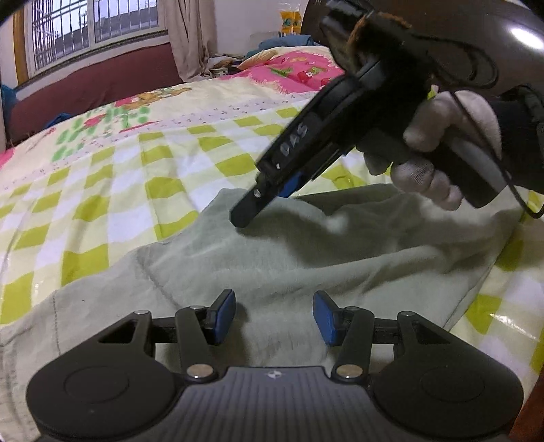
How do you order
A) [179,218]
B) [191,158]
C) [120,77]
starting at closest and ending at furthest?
[179,218]
[191,158]
[120,77]

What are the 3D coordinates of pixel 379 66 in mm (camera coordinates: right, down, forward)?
(66, -97, 127)

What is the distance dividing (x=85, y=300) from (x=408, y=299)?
0.827 feet

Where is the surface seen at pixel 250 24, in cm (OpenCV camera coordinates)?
(-20.5, -184.2, 184.8)

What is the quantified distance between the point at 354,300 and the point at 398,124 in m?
0.12

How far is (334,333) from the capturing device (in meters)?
0.10

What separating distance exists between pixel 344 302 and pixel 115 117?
0.84m

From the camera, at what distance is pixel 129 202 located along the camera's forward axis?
0.944 feet

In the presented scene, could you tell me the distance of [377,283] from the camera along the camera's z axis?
0.568ft

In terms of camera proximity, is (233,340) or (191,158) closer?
(233,340)

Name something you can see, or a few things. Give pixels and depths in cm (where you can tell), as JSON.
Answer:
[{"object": "window", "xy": [90, 30]}, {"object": "pink quilt", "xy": [289, 70], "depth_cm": 83.4}, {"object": "yellow-green checked cover", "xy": [118, 190], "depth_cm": 31.2}]

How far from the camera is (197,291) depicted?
6.58 inches

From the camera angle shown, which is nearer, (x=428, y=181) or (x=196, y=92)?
(x=428, y=181)

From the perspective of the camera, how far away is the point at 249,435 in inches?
1.45

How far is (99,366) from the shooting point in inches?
1.97

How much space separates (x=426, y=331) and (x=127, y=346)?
104mm

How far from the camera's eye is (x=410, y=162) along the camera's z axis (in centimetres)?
15.6

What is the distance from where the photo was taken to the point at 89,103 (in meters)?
1.48
